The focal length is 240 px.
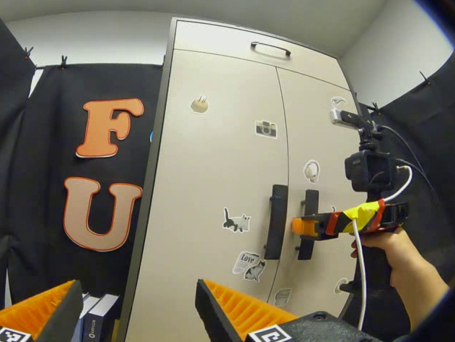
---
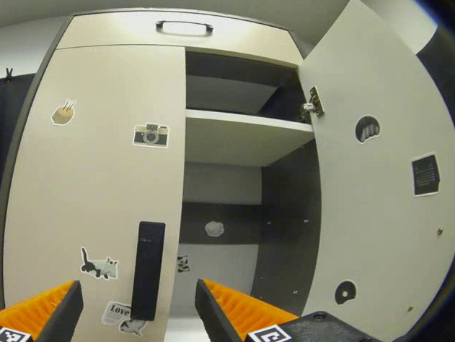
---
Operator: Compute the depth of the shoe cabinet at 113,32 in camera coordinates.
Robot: 34.4 cm
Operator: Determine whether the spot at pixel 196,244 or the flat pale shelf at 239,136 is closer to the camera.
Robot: the flat pale shelf at 239,136
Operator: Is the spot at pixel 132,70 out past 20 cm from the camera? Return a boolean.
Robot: true
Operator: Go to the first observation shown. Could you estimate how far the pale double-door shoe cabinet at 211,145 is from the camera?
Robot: 42.4 cm
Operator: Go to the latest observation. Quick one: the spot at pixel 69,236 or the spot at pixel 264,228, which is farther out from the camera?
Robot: the spot at pixel 264,228
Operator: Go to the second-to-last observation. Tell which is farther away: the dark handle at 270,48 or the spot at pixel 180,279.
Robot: the dark handle at 270,48
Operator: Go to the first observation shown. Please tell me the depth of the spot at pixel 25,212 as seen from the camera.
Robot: 64.9 cm
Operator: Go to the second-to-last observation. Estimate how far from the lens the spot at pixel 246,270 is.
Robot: 38.7 cm
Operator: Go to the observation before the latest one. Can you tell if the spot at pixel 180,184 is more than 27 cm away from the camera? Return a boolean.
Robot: true
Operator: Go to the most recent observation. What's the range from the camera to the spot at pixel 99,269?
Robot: 23.6 cm
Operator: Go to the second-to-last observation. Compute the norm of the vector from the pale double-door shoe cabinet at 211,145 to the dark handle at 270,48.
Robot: 39.1 cm
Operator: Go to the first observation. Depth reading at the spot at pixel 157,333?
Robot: 31.3 cm
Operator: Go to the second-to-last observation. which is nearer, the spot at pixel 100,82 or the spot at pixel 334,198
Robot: the spot at pixel 334,198
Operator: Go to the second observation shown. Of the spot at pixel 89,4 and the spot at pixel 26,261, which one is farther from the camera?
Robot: the spot at pixel 89,4
